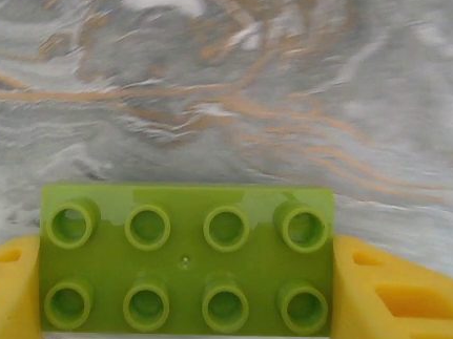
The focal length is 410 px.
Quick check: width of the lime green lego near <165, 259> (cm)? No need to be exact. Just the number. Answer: 3
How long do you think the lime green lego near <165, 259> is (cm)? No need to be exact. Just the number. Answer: 6
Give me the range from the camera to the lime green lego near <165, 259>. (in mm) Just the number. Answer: 80
